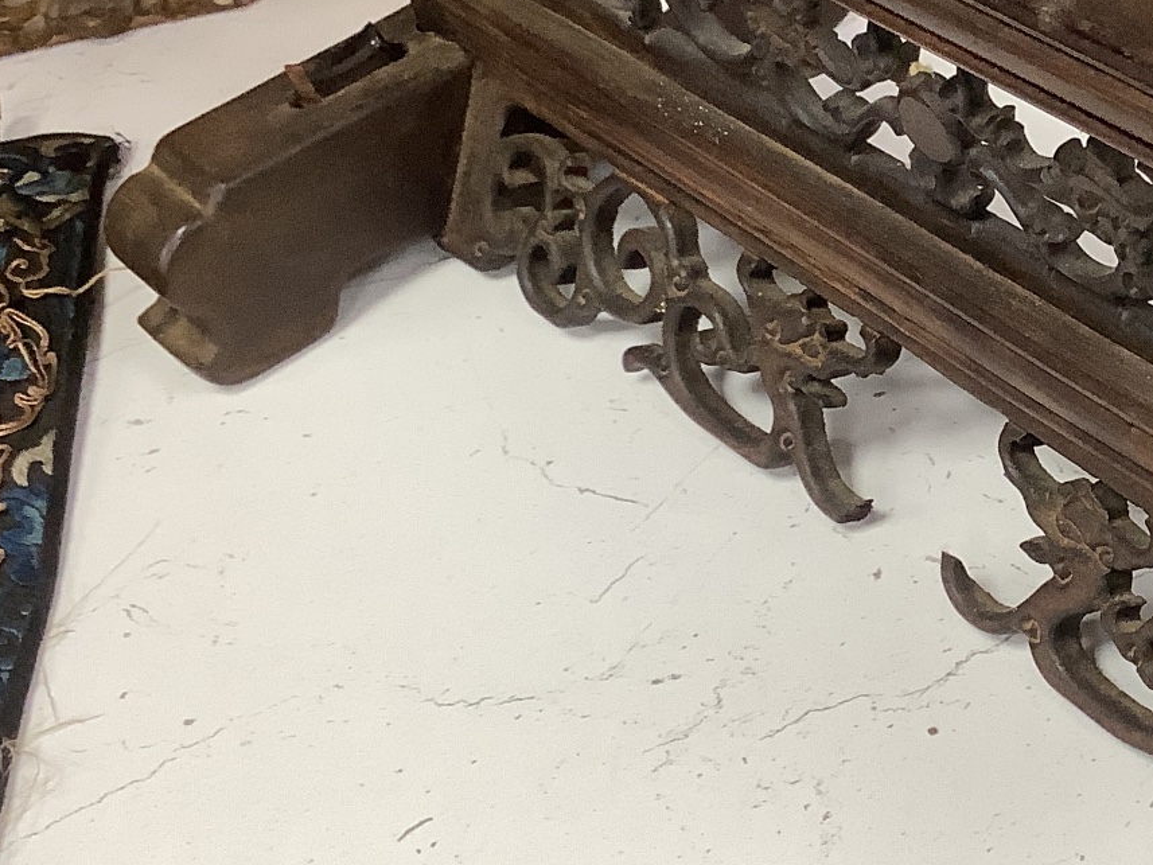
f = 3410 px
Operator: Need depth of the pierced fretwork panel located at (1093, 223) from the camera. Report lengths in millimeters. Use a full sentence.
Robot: The estimated depth of the pierced fretwork panel located at (1093, 223) from the camera is 692 millimeters.
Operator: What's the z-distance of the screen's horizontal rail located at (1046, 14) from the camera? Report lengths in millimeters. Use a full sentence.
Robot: From the lens, the screen's horizontal rail located at (1046, 14) is about 646 millimeters away.
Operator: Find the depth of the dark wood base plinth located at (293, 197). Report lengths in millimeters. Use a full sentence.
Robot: The depth of the dark wood base plinth located at (293, 197) is 858 millimeters.
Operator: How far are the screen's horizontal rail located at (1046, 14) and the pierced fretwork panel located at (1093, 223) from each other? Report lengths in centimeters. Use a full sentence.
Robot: The estimated distance from the pierced fretwork panel located at (1093, 223) to the screen's horizontal rail located at (1046, 14) is 6.0 centimeters.
